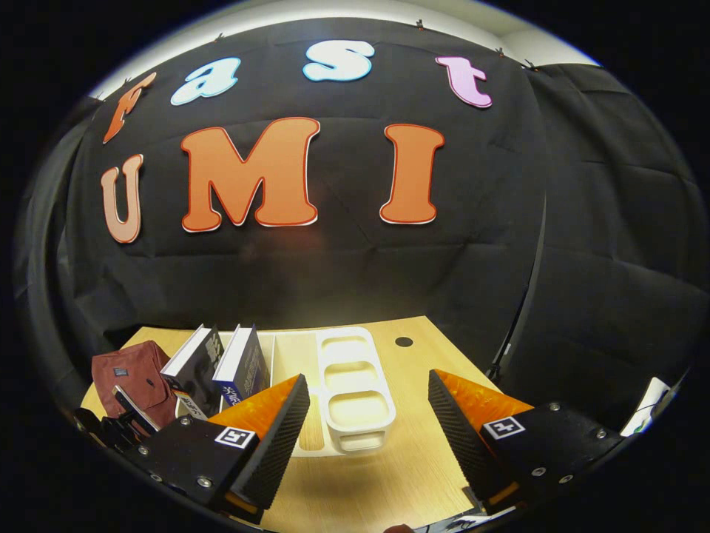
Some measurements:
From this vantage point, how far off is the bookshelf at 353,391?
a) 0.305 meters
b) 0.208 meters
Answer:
a
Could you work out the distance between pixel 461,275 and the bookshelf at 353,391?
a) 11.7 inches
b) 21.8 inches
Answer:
b
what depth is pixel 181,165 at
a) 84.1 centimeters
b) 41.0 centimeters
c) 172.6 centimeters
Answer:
b
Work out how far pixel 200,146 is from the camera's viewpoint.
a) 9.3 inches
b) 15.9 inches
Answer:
b
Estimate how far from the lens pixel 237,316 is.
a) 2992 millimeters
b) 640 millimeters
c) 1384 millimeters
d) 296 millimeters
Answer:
b
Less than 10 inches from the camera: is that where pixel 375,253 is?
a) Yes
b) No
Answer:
b
